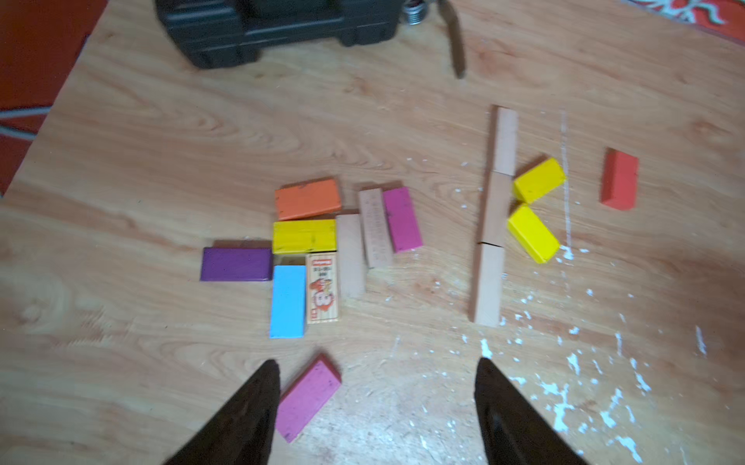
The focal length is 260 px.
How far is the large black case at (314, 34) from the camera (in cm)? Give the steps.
True size: about 21.9 cm
Opposite edges: (168, 34), (394, 34)
Size in the image = 394 - 168 = 226 px
Depth = focal length * true size / size in the image = 260 * 21.9 / 226 = 25.2 cm
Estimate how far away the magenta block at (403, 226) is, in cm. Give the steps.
True size: about 6.0 cm
Opposite edges: (394, 189), (409, 250)
Size in the image = sqrt((409 - 394)^2 + (250 - 189)^2) = 63 px
Depth = focal length * true size / size in the image = 260 * 6.0 / 63 = 24.8 cm
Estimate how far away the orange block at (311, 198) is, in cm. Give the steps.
True size: about 6.2 cm
Opposite edges: (276, 206), (339, 193)
Size in the image = sqrt((339 - 276)^2 + (206 - 193)^2) = 64 px
Depth = focal length * true size / size in the image = 260 * 6.2 / 64 = 25.2 cm
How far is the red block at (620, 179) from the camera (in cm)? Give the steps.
True size: about 6.5 cm
Opposite edges: (616, 209), (624, 153)
Size in the image = sqrt((624 - 616)^2 + (209 - 153)^2) = 57 px
Depth = focal length * true size / size in the image = 260 * 6.5 / 57 = 29.6 cm
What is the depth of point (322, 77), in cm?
29.9
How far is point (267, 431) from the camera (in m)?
0.087
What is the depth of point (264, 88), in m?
0.288
